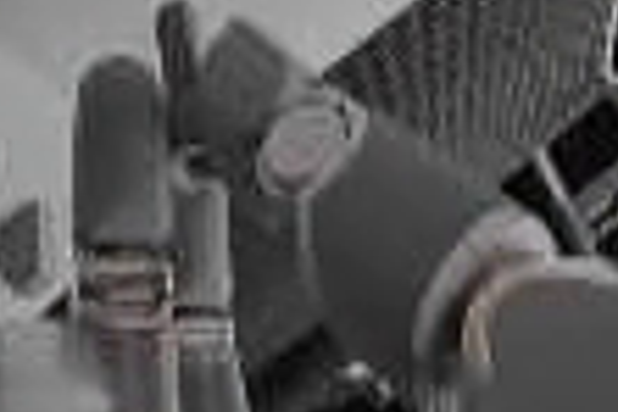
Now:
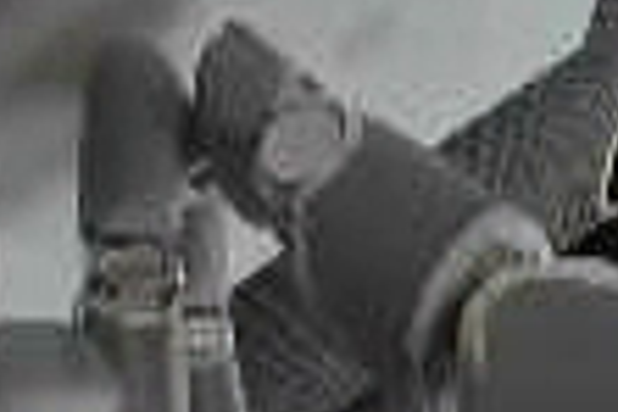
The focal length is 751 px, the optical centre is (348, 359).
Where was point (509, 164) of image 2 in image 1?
[511, 13]
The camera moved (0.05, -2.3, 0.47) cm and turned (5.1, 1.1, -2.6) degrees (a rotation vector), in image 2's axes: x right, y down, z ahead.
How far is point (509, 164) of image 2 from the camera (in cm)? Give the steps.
Match in image 1: (511, 13)
Lens distortion: too large to triangulate
Estimated depth ≈ 33.6 cm
